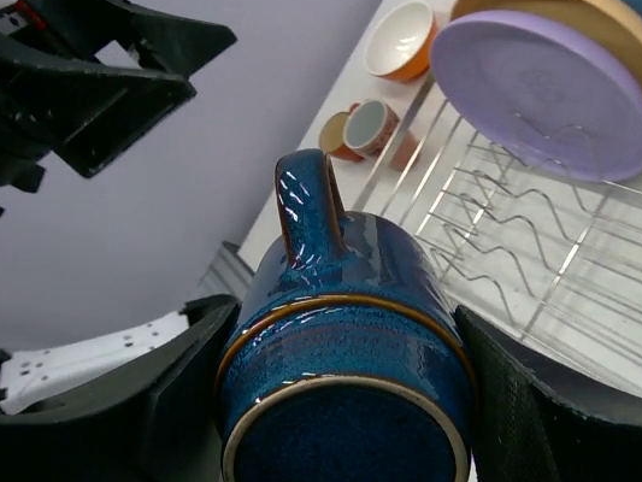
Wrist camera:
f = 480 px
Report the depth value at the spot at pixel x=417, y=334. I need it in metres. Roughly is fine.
About 0.10 m

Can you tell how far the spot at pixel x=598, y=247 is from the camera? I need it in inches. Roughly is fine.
About 16 in

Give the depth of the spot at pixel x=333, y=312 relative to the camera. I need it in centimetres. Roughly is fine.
About 10 cm

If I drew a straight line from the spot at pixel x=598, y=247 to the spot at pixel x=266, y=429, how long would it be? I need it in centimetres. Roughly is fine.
About 41 cm

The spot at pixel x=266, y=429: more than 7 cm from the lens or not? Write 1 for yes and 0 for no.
1

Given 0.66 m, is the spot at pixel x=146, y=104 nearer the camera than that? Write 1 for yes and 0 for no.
1

